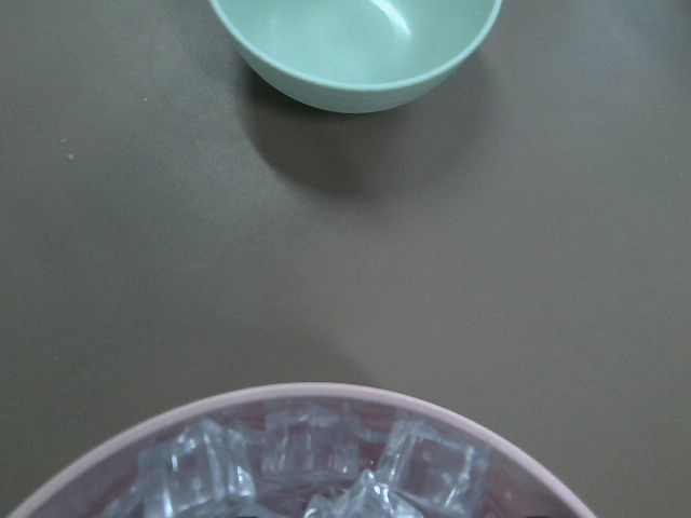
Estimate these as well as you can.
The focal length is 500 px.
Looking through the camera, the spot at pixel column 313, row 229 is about 0.246 metres away.
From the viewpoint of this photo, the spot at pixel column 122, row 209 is 0.240 metres away.
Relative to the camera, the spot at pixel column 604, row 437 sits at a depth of 0.233 metres.
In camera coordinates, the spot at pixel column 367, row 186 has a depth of 0.254 metres.
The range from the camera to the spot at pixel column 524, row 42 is 0.283 metres.
